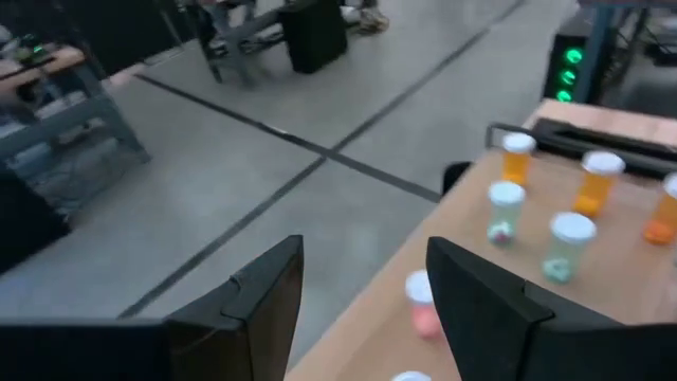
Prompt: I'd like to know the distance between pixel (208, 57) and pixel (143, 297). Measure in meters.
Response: About 2.655 m apart.

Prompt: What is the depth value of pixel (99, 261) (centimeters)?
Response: I'd say 186.0 cm.

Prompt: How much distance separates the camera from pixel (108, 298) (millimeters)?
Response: The depth is 1657 mm.

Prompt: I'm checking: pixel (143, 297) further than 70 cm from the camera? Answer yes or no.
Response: yes

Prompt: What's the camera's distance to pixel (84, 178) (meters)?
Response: It's 2.524 m away.

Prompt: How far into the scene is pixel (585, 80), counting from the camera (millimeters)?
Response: Somewhere near 1447 mm.

